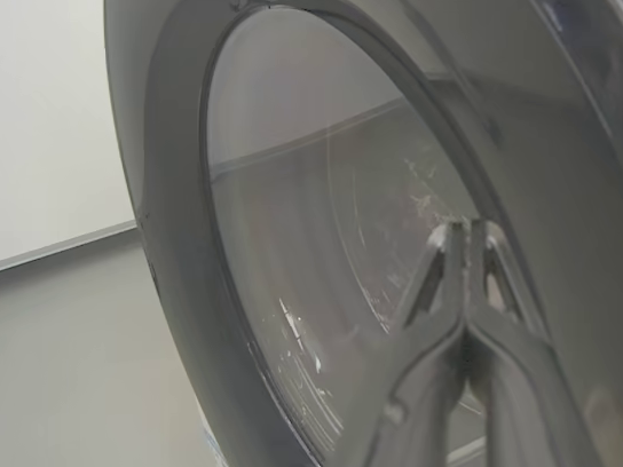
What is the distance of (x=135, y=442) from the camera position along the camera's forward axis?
90.2 centimetres

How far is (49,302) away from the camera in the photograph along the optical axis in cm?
119.7

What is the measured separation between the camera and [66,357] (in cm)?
106.5

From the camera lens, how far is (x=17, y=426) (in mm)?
949

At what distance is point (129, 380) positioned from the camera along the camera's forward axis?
1.01 meters

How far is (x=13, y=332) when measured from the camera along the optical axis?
1129 millimetres

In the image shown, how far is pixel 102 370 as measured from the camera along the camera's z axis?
1.03 m

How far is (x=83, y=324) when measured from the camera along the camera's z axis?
1.14 meters

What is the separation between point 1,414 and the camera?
0.97m
